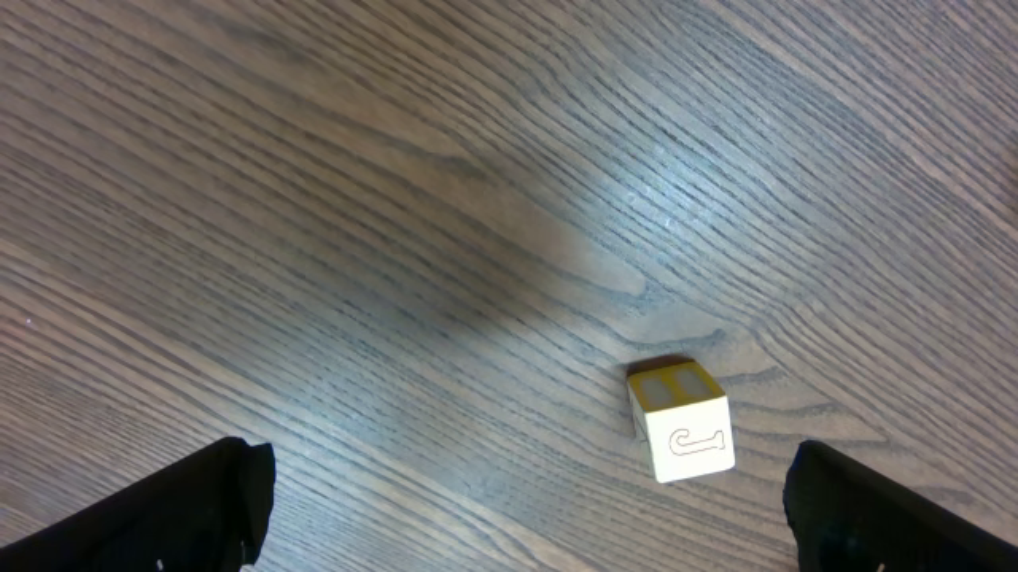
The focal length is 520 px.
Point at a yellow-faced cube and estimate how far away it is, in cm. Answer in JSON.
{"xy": [676, 396], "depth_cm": 18.7}
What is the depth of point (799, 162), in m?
0.187
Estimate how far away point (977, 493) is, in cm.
22.9
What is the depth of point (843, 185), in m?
0.189
